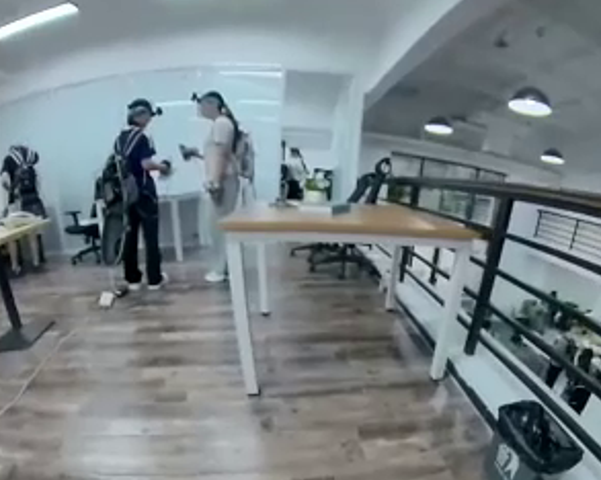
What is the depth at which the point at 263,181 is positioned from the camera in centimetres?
451.9

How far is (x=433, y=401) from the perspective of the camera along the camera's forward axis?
45.83 inches

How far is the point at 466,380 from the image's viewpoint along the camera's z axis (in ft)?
3.94

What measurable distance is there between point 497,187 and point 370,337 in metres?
1.11

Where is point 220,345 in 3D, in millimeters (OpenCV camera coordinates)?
(-473, 574, 1738)

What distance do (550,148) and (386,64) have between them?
198.42 inches

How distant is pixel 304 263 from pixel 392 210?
5.765 feet

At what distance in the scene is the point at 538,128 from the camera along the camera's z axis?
18.399 ft

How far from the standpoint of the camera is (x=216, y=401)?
49.70 inches

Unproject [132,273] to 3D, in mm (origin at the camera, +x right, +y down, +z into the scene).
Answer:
(-1490, 233, 2770)

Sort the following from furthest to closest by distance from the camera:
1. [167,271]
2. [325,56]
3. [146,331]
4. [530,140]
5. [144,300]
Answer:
1. [530,140]
2. [325,56]
3. [167,271]
4. [144,300]
5. [146,331]

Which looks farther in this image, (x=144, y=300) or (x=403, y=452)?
(x=144, y=300)

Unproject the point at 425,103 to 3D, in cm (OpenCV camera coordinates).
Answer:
(231.1, -284.5, 597.1)

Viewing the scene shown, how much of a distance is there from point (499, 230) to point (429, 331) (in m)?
0.79

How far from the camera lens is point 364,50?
4.00m

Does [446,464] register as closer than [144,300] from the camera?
Yes

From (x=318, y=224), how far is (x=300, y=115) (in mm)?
5736

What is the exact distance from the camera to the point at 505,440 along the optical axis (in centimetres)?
65.3

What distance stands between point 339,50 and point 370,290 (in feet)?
10.65

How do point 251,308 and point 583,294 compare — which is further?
point 583,294

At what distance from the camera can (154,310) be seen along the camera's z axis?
2.27m

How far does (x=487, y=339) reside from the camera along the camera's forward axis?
1275mm

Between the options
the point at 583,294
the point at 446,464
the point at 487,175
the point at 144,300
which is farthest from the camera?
the point at 487,175
